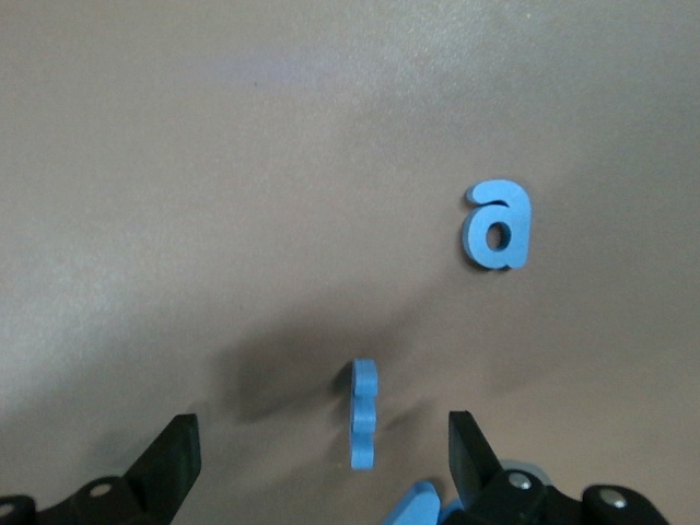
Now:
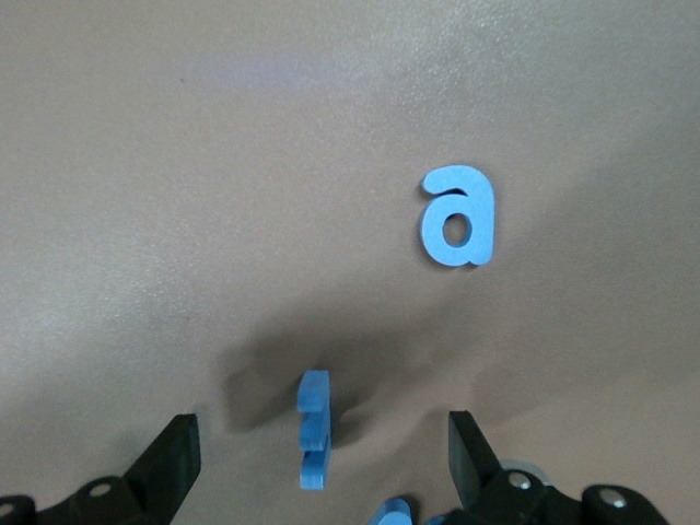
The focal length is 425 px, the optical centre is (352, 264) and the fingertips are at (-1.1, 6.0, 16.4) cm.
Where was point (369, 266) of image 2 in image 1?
[409, 266]
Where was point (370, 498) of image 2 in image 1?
[399, 481]
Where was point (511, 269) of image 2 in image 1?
[541, 272]
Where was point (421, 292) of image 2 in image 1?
[459, 291]
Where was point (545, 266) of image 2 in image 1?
[568, 271]
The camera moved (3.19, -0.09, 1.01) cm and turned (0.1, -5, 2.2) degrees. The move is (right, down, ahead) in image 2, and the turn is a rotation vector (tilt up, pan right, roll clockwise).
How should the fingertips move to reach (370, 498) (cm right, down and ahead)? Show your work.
In image 1: (399, 481)
Lens distortion: small
Corrected for the turn = (399, 481) rotated by (-0.1, 5, -2.2) degrees = (446, 482)
Disparity in x = 446 - 370 = 76 px
Pixels from centre = 446 - 352 = 94 px
Depth = (focal length × move right - pixels from centre × move ahead) / disparity = (425 × 3.19 - 94 × 1.01) / 76 = (1355.75 - 94.94) / 76 = 1260.81 / 76 = 16.6 cm
Right of the camera = (x - centre x) × depth / focal length = (370 - 352) × 16.6 / 425 = 0.7 cm
Down from the camera = (y - centre y) × depth / focal length = (498 - 264) × 16.6 / 425 = 9.1 cm
Offset = (right, down, depth) - fingertips = (0.7, 9.1, 16.6) - (-1.1, 6.0, 16.4) = (1.8, 3.1, 0.2) cm
Would the fingertips close on that exact spot? no
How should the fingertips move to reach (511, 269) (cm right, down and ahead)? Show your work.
In image 1: (541, 272)
Lens distortion: small
Corrected for the turn = (541, 272) rotated by (-0.1, 5, -2.2) degrees = (588, 265)
Disparity in x = 588 - 511 = 77 px
Pixels from centre = 588 - 352 = 236 px
Depth = (focal length × move right - pixels from centre × move ahead) / disparity = (425 × 3.19 - 236 × 1.01) / 77 = (1355.75 - 238.36) / 77 = 1117.39 / 77 = 14.5 cm
Right of the camera = (x - centre x) × depth / focal length = (511 - 352) × 14.5 / 425 = 5.4 cm
Down from the camera = (y - centre y) × depth / focal length = (269 - 264) × 14.5 / 425 = 0.2 cm
Offset = (right, down, depth) - fingertips = (5.4, 0.2, 14.5) - (-1.1, 6.0, 16.4) = (6.5, -5.8, -1.9) cm
Would the fingertips close on that exact spot? no
